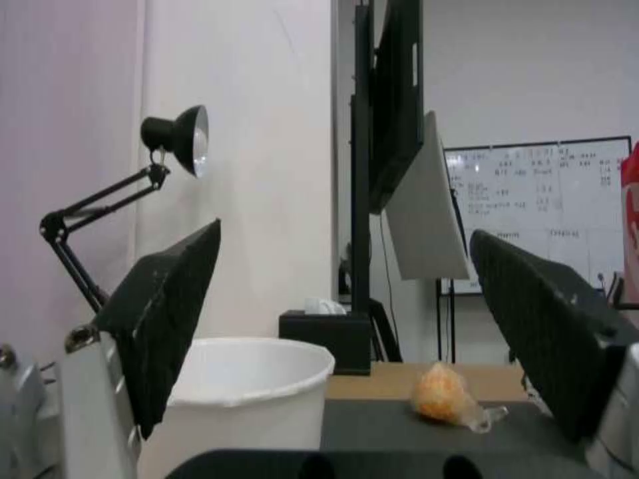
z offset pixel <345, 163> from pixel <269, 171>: 77.1 in
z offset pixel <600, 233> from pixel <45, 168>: 69.1 in
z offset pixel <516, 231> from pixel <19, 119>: 69.3 in
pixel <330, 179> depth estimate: 33.4 in
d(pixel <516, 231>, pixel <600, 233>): 27.0 in
